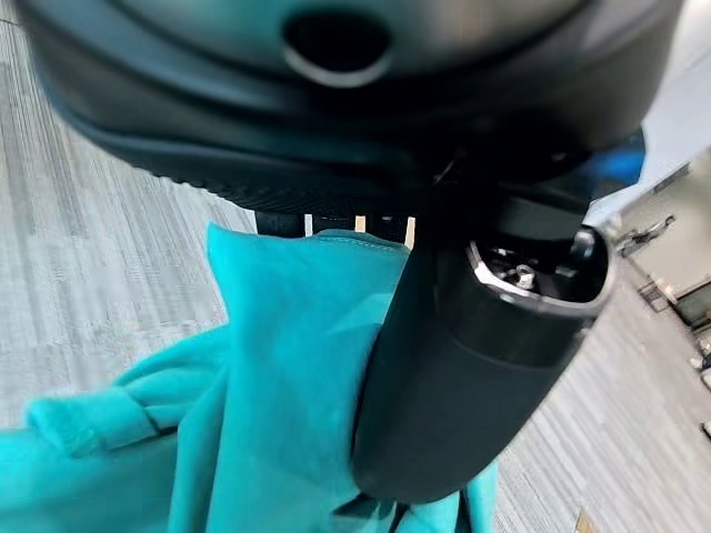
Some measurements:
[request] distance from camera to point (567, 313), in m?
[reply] I'd say 0.052 meters.
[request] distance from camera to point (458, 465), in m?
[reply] I'd say 0.076 meters.
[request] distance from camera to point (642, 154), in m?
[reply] I'd say 0.061 meters.
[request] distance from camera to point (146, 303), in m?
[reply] I'd say 0.679 meters.
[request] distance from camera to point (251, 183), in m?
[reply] I'd say 0.064 meters.
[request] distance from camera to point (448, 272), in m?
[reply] I'd say 0.057 meters.
